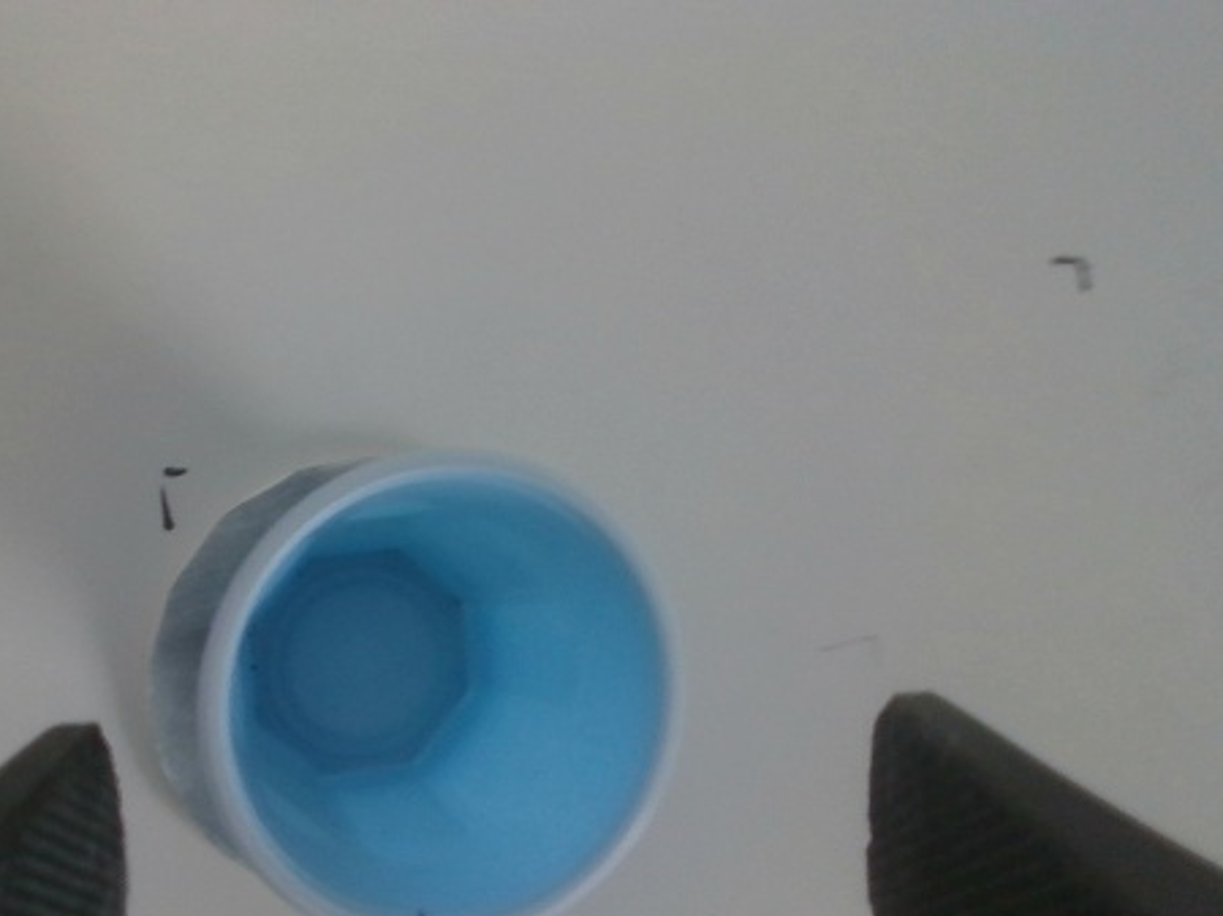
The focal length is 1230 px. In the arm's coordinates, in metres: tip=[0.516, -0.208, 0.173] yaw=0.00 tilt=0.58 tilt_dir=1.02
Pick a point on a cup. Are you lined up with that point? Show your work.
Cup: at (425, 691)
Going straight down, the gripper lands at: (287, 732)
Gap right in the image ≈ 0.027 m
Gap up in the image ≈ 0.007 m
Image right, in the arm's axes = (cos(yaw), sin(yaw)) = (cos(0.00), sin(0.00)) = (1.000, 0.000)
Image up, in the arm's axes = (-sin(yaw), cos(yaw)) = (0.000, 1.000)
Move = gap right × image right + gap up × image up = 0.027 × (1.000, 0.000) + 0.007 × (0.000, 1.000) = (0.027, 0.007) m
Target = tip + move = (0.516, -0.208) + (0.027, 0.007) = (0.543, -0.201) m
Length of the move = √(0.027² + 0.007²) = 0.028 m
Lined up (within 0.02 m)? 0.028 ≥ 0.02, so no
